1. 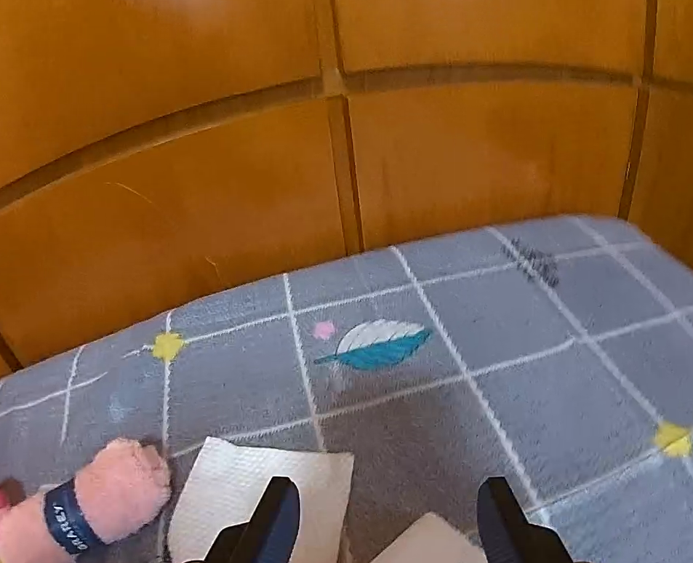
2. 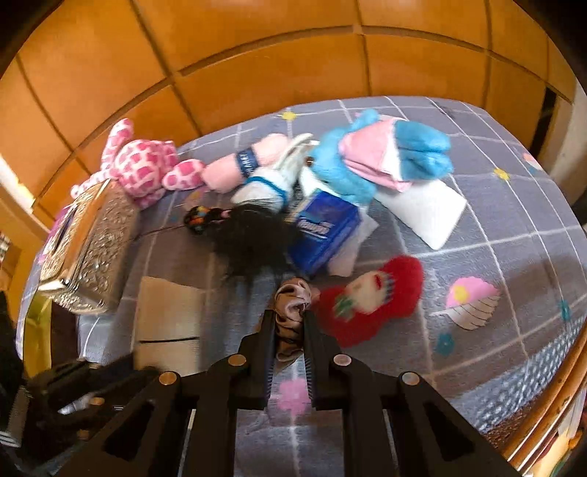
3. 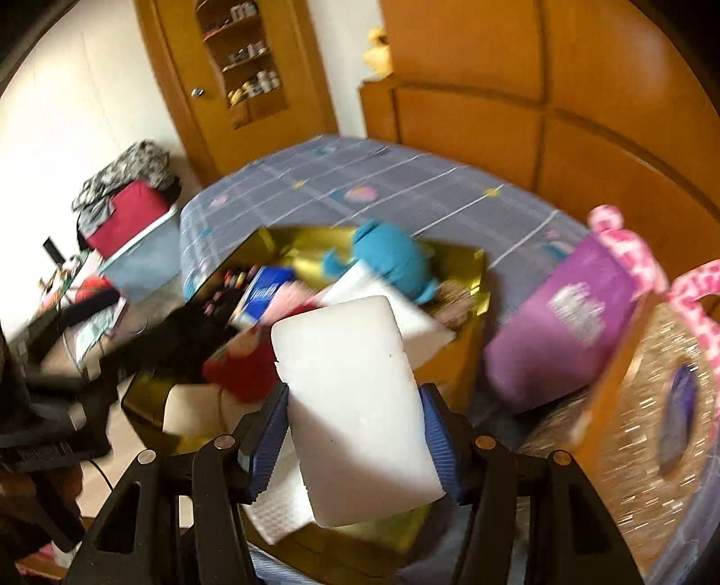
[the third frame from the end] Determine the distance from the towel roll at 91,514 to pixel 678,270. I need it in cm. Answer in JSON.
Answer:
{"answer_cm": 52.2}
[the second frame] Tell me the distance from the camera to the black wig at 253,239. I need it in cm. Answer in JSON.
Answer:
{"answer_cm": 17.5}
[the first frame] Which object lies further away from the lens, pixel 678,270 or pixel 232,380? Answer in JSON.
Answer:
{"answer": "pixel 678,270"}
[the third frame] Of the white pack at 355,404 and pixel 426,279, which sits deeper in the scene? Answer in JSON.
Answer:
{"answer": "pixel 426,279"}
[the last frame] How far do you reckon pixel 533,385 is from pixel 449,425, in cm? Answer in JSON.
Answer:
{"answer_cm": 9.9}
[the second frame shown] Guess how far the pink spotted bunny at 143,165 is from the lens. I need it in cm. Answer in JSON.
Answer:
{"answer_cm": 25.0}
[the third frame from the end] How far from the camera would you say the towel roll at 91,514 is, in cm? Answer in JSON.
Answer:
{"answer_cm": 19.6}
